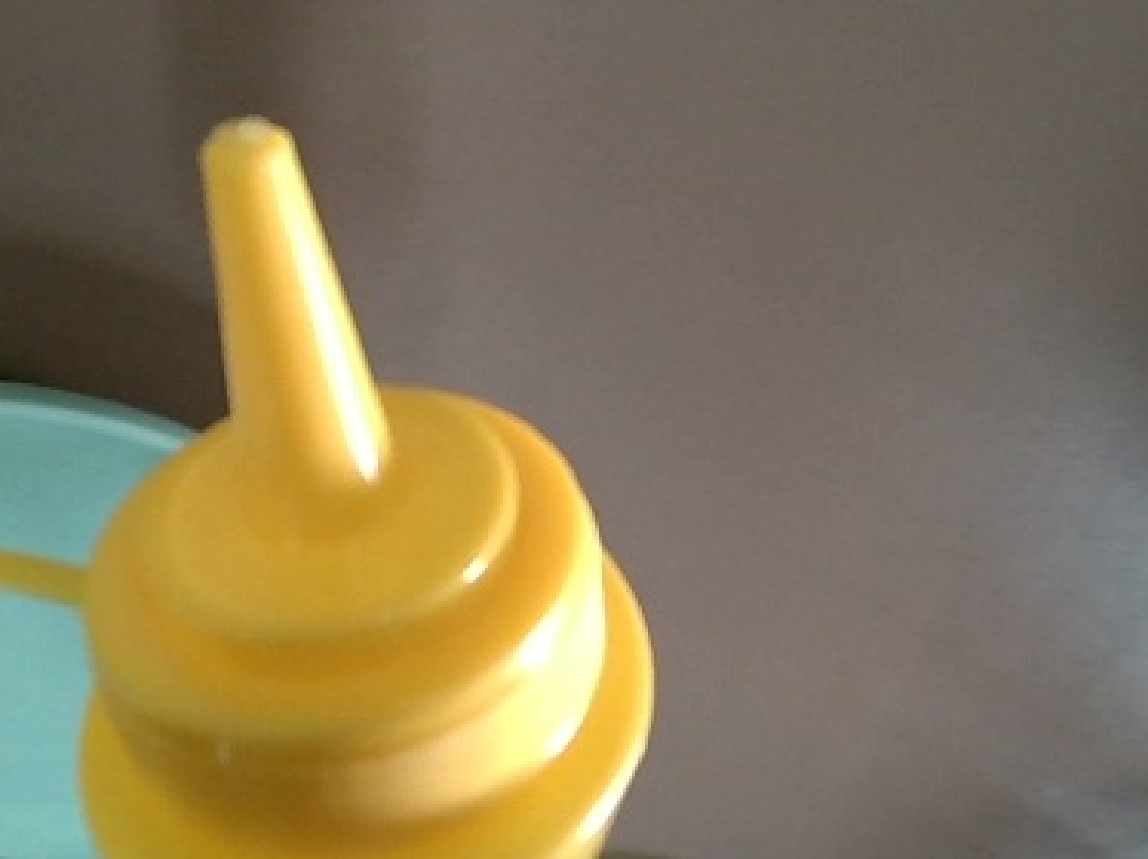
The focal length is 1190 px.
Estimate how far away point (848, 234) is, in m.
0.276
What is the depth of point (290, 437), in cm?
12.5
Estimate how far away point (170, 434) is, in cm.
23.6
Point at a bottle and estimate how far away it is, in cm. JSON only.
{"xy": [363, 740], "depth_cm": 10.3}
